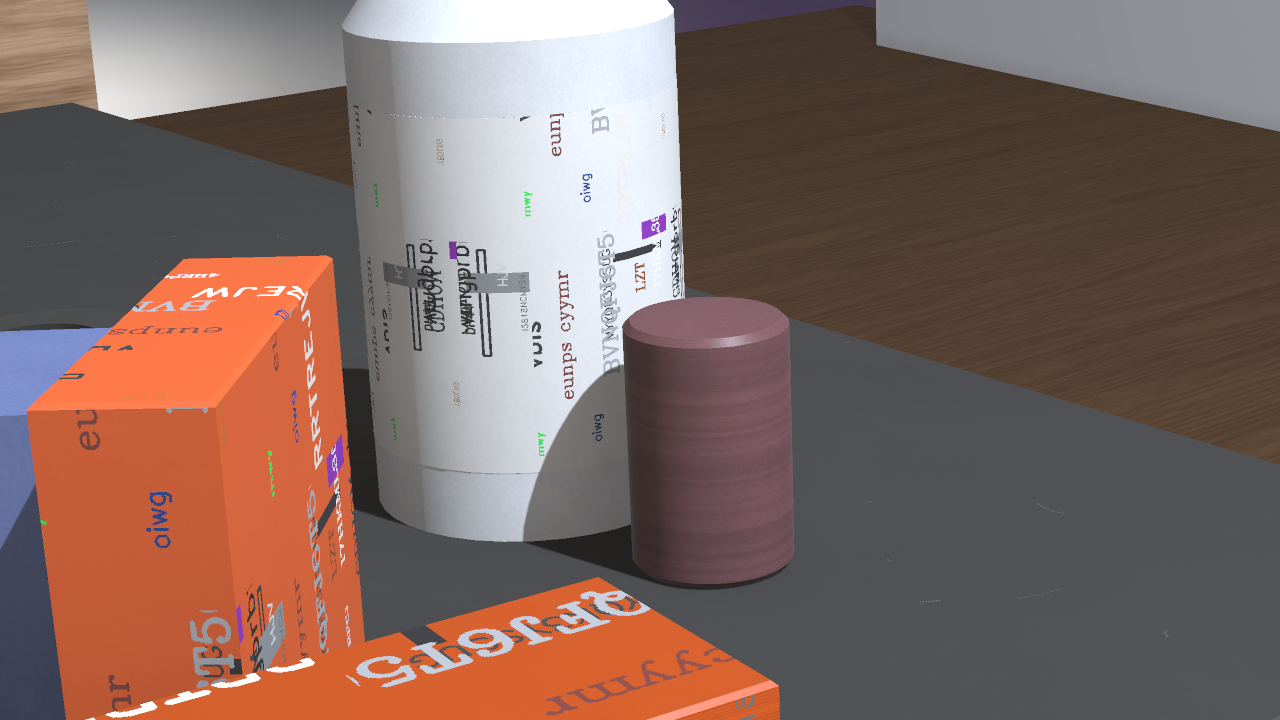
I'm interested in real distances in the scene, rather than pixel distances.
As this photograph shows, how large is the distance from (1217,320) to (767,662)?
9.967 feet

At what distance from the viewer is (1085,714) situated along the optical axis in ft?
1.214

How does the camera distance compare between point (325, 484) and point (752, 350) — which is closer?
point (325, 484)

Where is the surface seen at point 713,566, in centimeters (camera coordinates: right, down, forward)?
(1.4, 4.0, 42.5)

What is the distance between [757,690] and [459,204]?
16.6 centimetres

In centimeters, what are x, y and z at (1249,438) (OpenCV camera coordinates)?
(77.4, 10.0, 280.7)

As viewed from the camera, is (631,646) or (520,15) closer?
(631,646)

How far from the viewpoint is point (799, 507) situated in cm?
46.7

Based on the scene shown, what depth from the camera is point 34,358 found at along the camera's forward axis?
39.0 centimetres

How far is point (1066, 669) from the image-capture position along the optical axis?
38.7cm

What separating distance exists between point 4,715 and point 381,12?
15.4 centimetres

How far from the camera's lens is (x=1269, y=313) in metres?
3.335

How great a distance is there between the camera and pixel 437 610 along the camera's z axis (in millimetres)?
423

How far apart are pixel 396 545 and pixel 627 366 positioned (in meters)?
0.068

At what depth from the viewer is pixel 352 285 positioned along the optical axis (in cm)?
65.7

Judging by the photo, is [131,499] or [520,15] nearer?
[131,499]

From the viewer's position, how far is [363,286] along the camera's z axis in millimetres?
465
